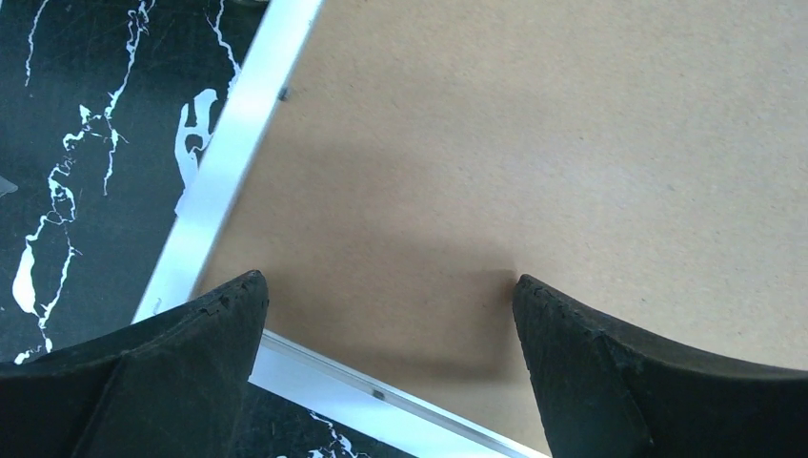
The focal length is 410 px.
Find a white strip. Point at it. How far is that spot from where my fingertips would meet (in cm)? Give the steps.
Where the fingertips would meet: pixel (390, 282), depth ≈ 14.9 cm
White strip: pixel (209, 199), depth ≈ 15.7 cm
Ahead = object depth - fingertip depth = 15.7 - 14.9 = 0.8 cm
Right of the fingertips ≈ -7.0 cm
Down from the fingertips ≈ -3.0 cm
Total distance = √(ahead² + right² + down²) = √(0.8² + (-7.0)² + (-3.0)²) = 7.7 cm
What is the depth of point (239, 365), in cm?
12.3
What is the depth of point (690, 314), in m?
0.157
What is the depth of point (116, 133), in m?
0.155
